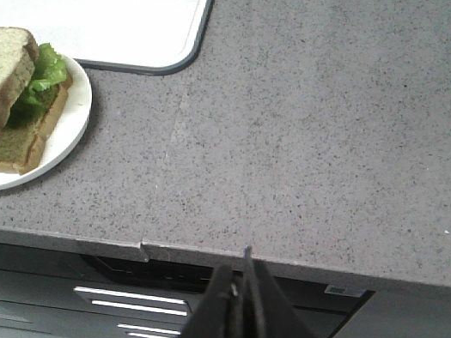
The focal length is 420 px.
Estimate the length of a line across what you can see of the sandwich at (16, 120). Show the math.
Physical size ≈ 14.4 cm
Opposite edges: (16, 27), (16, 172)
Size in the image = 172 - 27 = 145 px
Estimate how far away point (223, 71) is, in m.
0.474
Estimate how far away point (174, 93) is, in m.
0.459
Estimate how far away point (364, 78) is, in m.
0.465
